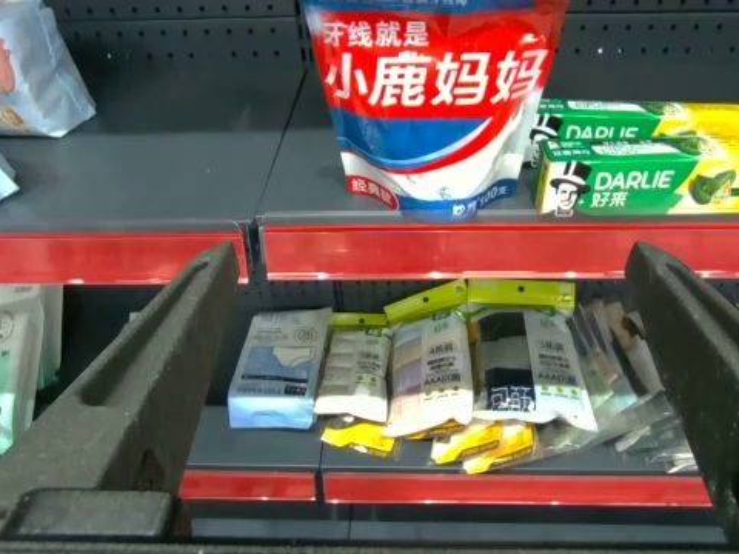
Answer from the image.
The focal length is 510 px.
estimated depth of the point at x=401, y=63: 29.0 centimeters
camera-to-point at x=374, y=353 distance: 76.1 centimeters
nearest to cam (the point at x=410, y=117|the point at x=550, y=482): The point at x=410, y=117
estimated depth of the point at x=445, y=108: 30.1 centimeters
far object the point at x=611, y=157 vs the point at x=62, y=177: The point at x=62, y=177
Euclidean distance the point at x=611, y=157 to the point at x=550, y=482: 49.2 centimeters
